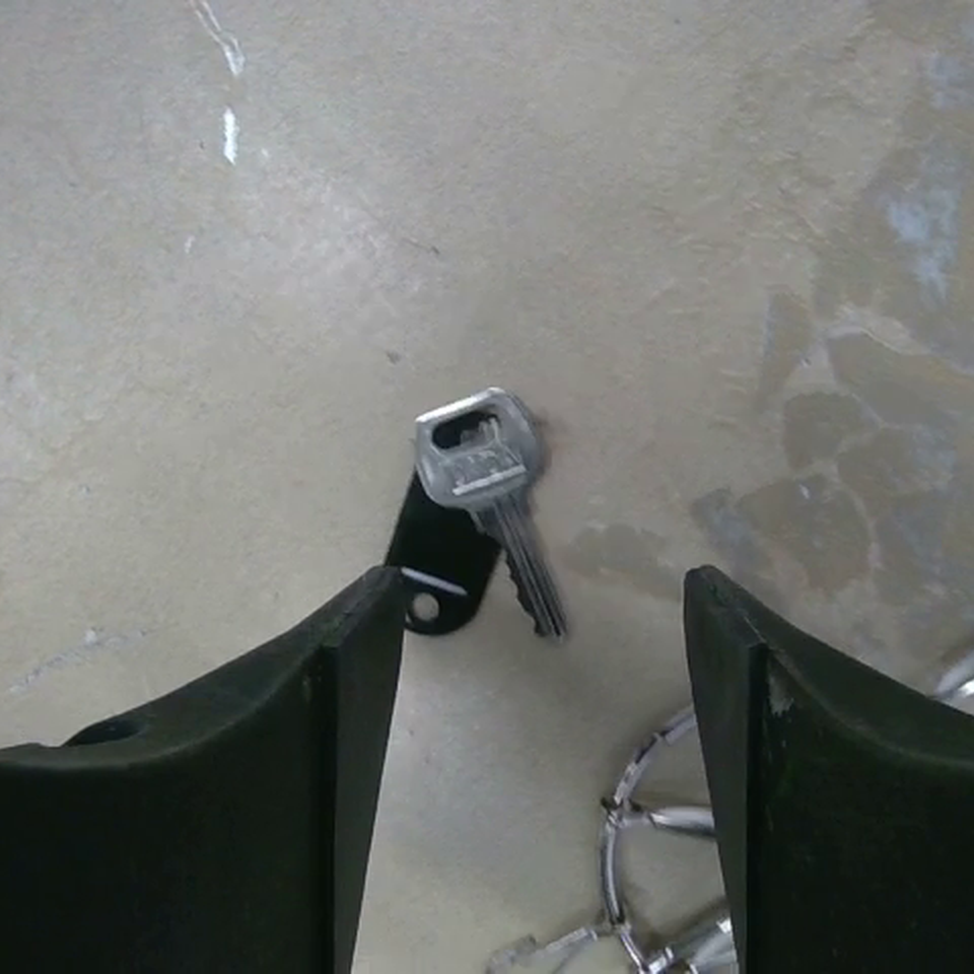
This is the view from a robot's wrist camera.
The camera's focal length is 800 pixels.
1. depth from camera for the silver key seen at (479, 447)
16.5cm
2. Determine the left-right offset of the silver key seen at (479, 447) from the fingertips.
1.3cm to the left
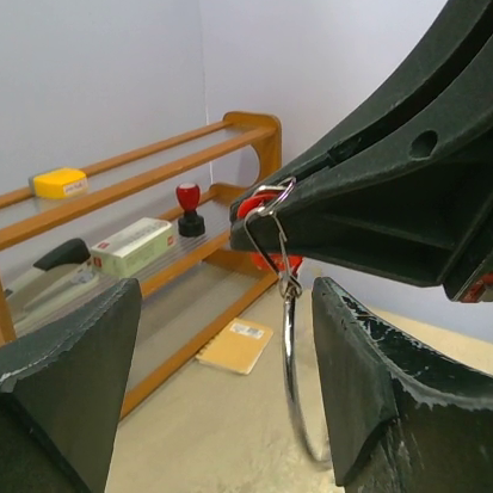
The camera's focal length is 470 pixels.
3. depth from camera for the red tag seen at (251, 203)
17.0cm
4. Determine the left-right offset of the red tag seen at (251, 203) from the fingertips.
0.9cm to the right
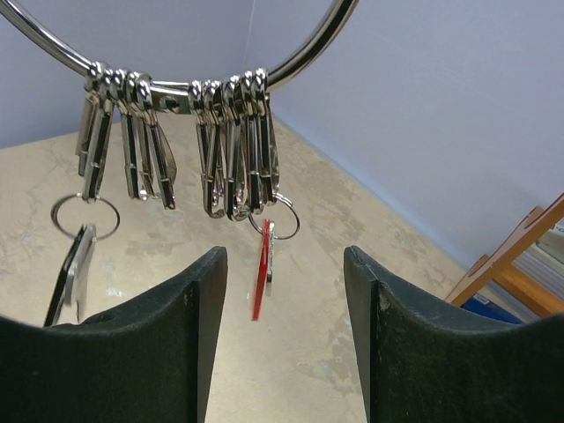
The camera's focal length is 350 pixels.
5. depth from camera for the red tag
43.6cm
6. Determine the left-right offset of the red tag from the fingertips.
3.7cm to the left
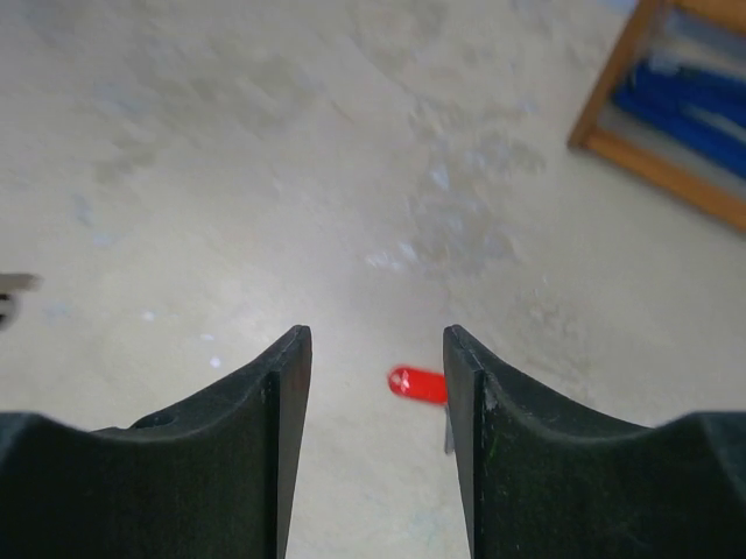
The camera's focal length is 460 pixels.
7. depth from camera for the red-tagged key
33.6cm
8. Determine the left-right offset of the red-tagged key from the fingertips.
2.5cm to the right
